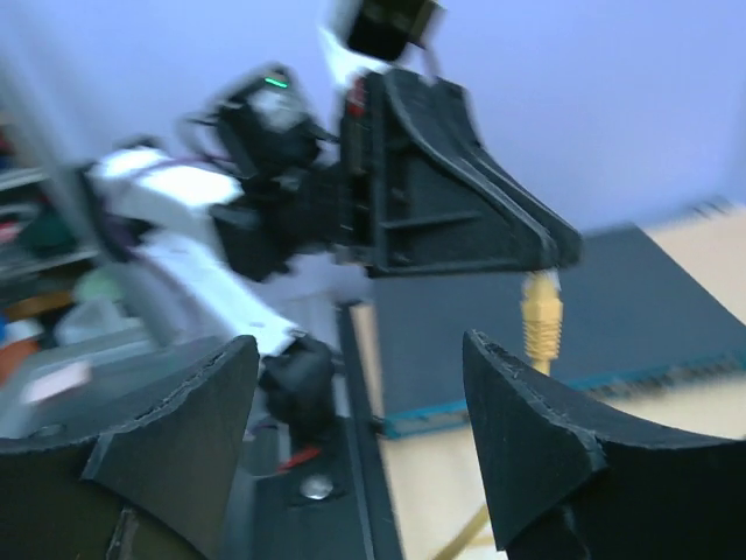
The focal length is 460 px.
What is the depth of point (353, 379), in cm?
63.2
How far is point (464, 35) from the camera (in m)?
0.620
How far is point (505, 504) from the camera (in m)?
0.098
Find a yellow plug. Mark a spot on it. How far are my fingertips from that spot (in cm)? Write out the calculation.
Where the fingertips would meet: at (359, 343), depth ≈ 14.9 cm
Yellow plug: at (542, 303), depth ≈ 17.3 cm
Ahead = object depth − fingertip depth = 17.3 − 14.9 = 2.4 cm
Right of the fingertips ≈ 6.8 cm
Down from the fingertips ≈ -1.1 cm
Straight-line distance = √(ahead² + right² + down²) = √(2.4² + 6.8² + (-1.1)²) = 7.3 cm
